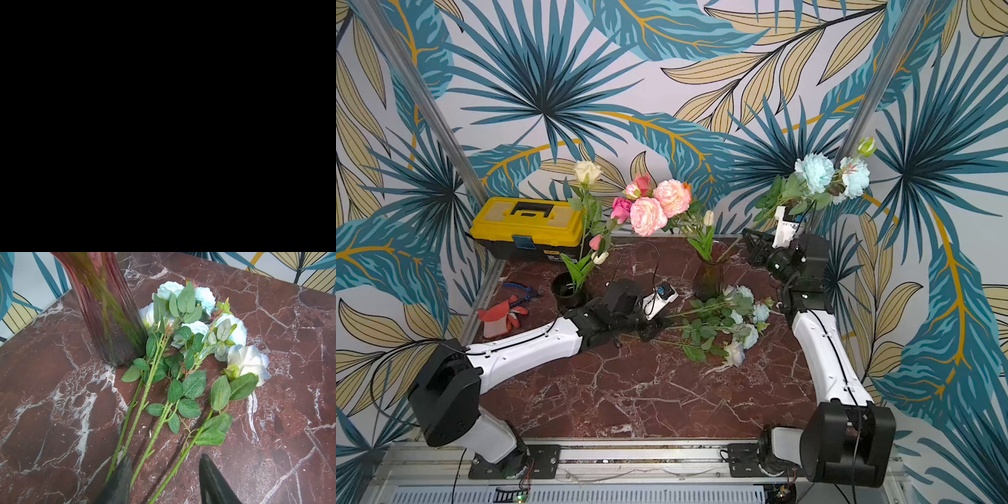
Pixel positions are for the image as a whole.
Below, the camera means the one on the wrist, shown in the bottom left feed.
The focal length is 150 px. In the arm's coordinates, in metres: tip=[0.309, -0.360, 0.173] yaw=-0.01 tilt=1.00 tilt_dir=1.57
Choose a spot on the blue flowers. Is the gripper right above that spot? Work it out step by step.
Blue flowers: at (237, 332)
Where the gripper would land: (168, 466)
Offset right in the picture: about 0.130 m
Offset up in the picture: about 0.193 m
Picture right, in the arm's axes = (cos(yaw), sin(yaw)) = (cos(-0.01), sin(-0.01)) = (1.000, -0.010)
Picture up, in the arm's axes = (-sin(yaw), cos(yaw)) = (0.010, 1.000)
Move = offset right * picture right + offset up * picture up = 0.130 * (1.000, -0.010) + 0.193 * (0.010, 1.000) = (0.132, 0.192) m
Target = tip + move = (0.309, -0.360) + (0.132, 0.192) = (0.441, -0.168) m
Length of the move = sqrt(0.132^2 + 0.192^2) = 0.233 m
Lined up (within 0.02 m)? 0.233 >= 0.02, so no
